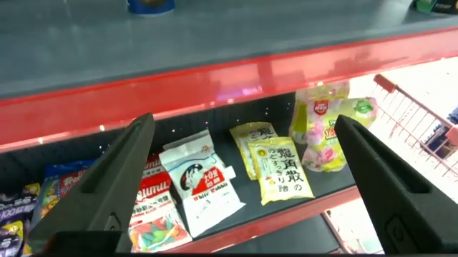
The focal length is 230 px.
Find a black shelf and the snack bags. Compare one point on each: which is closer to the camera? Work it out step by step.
Black shelf: pixel (215, 82), depth ≈ 22.1 cm
Snack bags: pixel (279, 171), depth ≈ 59.9 cm
Comparison: 22.1 < 59.9
Answer: black shelf
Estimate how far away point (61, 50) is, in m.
0.241
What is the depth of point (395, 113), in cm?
58.0
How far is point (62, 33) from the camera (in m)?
0.275
